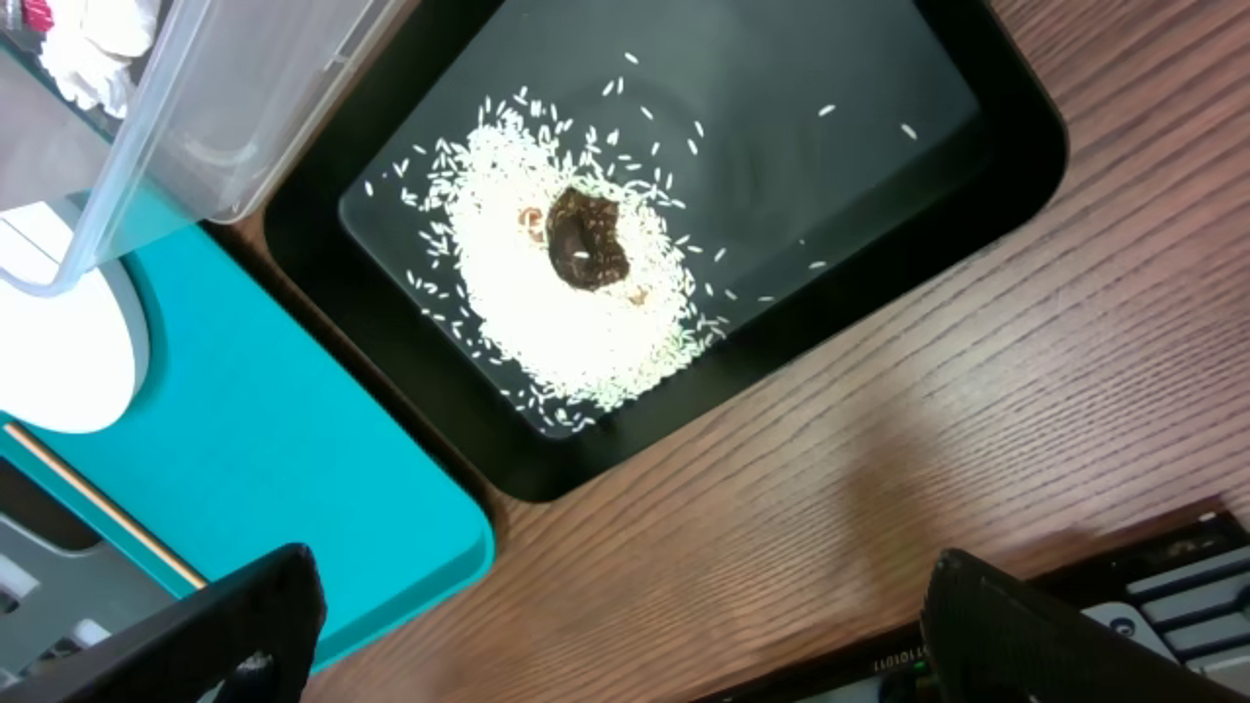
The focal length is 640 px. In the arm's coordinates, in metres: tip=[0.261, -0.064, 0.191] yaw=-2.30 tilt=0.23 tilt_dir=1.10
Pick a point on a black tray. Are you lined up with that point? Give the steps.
Black tray: at (930, 194)
Spot straight below the gripper: (728, 218)
Offset right in the picture ≈ 0.076 m
Offset up in the picture ≈ 0.014 m
Picture right, in the arm's axes = (cos(yaw), sin(yaw)) = (cos(-2.30), sin(-2.30)) = (-0.666, -0.746)
Picture up, in the arm's axes = (-sin(yaw), cos(yaw)) = (0.746, -0.666)
Move = offset right × picture right + offset up × picture up = 0.076 × (-0.666, -0.746) + 0.014 × (0.746, -0.666) = (-0.040, -0.066) m
New position = tip + move = (0.261, -0.064) + (-0.040, -0.066) = (0.221, -0.130) m
Distance to move = √((-0.040)² + (-0.066)²) = 0.077 m
Lined up (within 0.02 m)? 0.077 ≥ 0.02, so no
